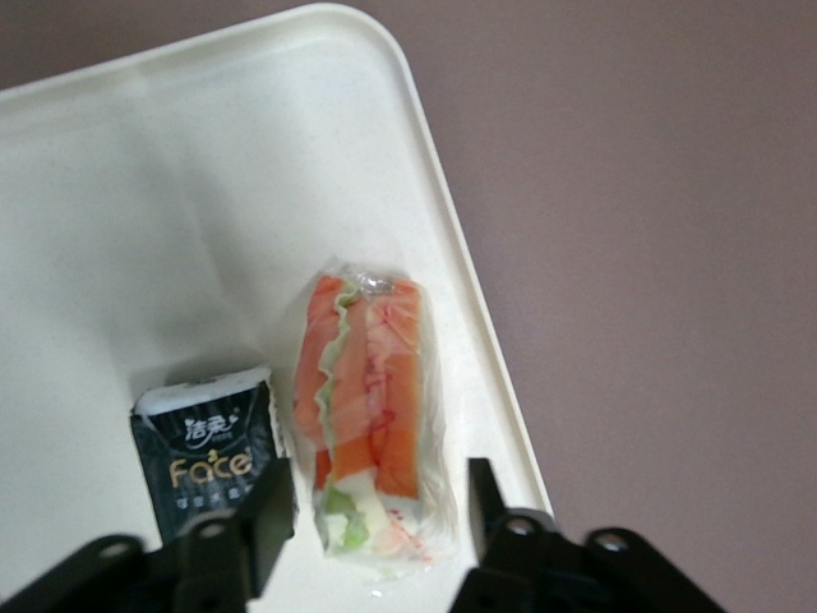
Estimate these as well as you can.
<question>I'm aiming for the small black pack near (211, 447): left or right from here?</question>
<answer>left</answer>
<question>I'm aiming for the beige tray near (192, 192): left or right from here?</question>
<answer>left</answer>
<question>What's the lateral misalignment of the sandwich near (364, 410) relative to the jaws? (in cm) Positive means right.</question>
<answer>-0.8</answer>
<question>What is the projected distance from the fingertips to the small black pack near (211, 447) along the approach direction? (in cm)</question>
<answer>4.4</answer>
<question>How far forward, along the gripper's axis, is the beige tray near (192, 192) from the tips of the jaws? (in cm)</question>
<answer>7.1</answer>
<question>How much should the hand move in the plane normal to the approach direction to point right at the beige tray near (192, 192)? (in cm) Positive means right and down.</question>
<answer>(-8.8, -9.5)</answer>
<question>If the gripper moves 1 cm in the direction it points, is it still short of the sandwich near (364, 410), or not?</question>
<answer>Yes</answer>
